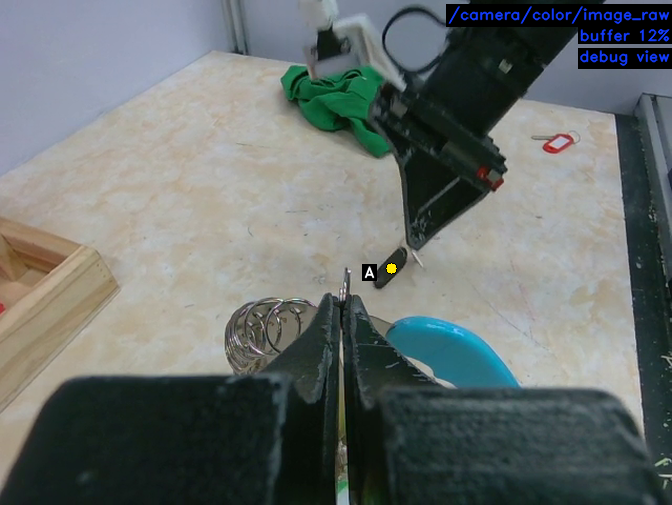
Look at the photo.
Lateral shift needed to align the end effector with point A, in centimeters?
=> right 4.3
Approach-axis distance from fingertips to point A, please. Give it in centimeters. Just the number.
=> 14.9
